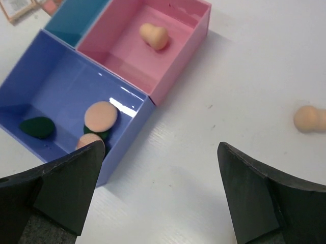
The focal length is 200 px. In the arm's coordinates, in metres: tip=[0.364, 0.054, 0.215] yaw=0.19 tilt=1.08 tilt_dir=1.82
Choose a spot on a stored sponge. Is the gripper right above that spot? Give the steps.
Stored sponge: at (154, 36)
Spot straight below the gripper: (177, 154)
Error right in the picture ≈ -0.035 m
Error up in the picture ≈ 0.197 m
Picture right, in the arm's axes = (cos(yaw), sin(yaw)) = (cos(0.19), sin(0.19)) = (0.982, 0.189)
Picture up, in the arm's axes = (-sin(yaw), cos(yaw)) = (-0.189, 0.982)
Move = error right × picture right + error up × picture up = -0.035 × (0.982, 0.189) + 0.197 × (-0.189, 0.982) = (-0.072, 0.187) m
Goal = tip + move = (0.364, 0.054) + (-0.072, 0.187) = (0.292, 0.241) m
Length of the move = √((-0.072)² + 0.187²) = 0.200 m
Lined up (within 0.02 m)? 0.200 ≥ 0.02, so no
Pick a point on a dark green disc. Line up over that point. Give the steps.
Dark green disc: at (37, 127)
Spot straight below the gripper: (177, 154)
Error right in the picture ≈ -0.246 m
Error up in the picture ≈ 0.045 m
Picture right, in the arm's axes = (cos(yaw), sin(yaw)) = (cos(0.19), sin(0.19)) = (0.982, 0.189)
Picture up, in the arm's axes = (-sin(yaw), cos(yaw)) = (-0.189, 0.982)
Move = error right × picture right + error up × picture up = -0.246 × (0.982, 0.189) + 0.045 × (-0.189, 0.982) = (-0.250, -0.002) m
Goal = tip + move = (0.364, 0.054) + (-0.250, -0.002) = (0.114, 0.052) m
Length of the move = √((-0.250)² + (-0.002)²) = 0.250 m
Lined up already (within 0.02 m)? 0.250 ≥ 0.02, so no
